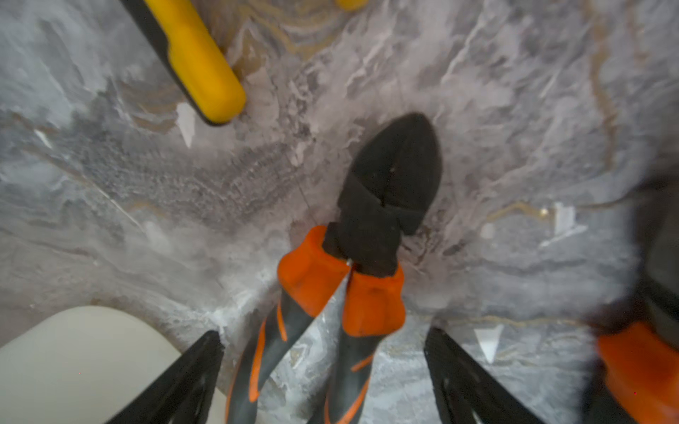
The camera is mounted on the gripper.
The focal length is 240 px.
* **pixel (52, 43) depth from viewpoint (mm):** 74
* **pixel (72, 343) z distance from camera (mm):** 97
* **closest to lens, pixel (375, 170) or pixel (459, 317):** pixel (375, 170)
